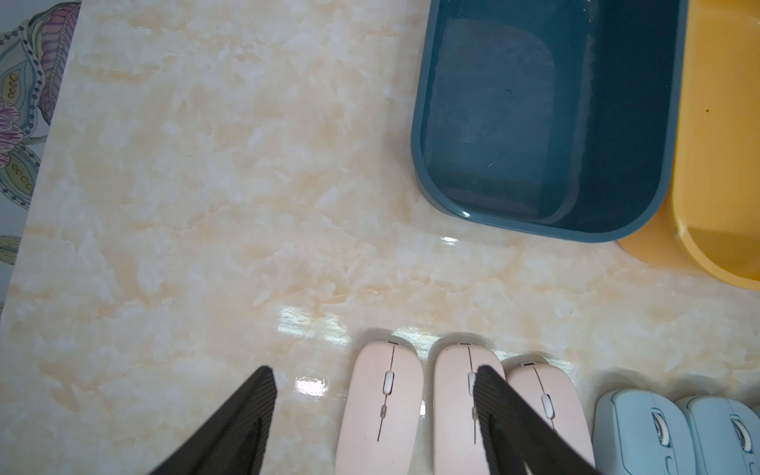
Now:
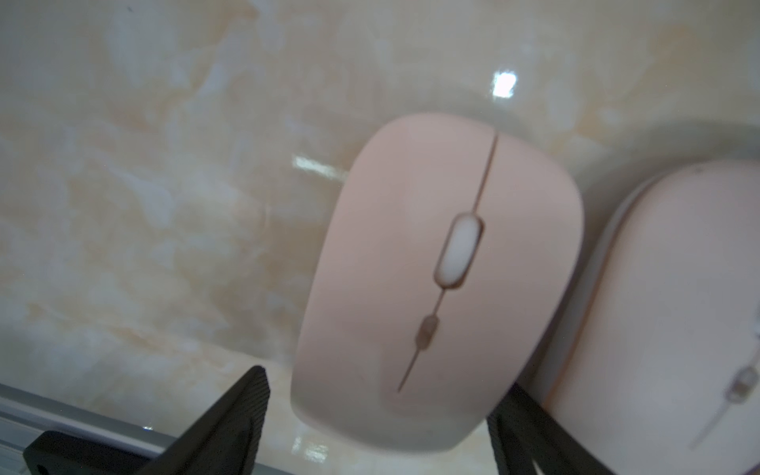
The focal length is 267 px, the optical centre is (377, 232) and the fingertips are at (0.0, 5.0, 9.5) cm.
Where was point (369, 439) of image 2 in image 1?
[366, 472]
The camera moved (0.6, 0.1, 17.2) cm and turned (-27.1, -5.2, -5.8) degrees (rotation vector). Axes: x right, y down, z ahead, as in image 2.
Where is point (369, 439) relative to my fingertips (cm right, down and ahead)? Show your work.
Same point in image 1: (366, 472)
Lens distortion: small, but non-square pixels can throw off triangulation
Depth by eye ~ 7.7 cm
Right of the camera ~ -0.2 cm
Down from the camera ~ 5.6 cm
Offset = (right, down, depth) - fingertips = (-0.2, 5.6, 7.7) - (0.0, 5.0, 9.5) = (-0.2, 0.6, -1.8) cm
Would closing now pinch that exact spot? yes
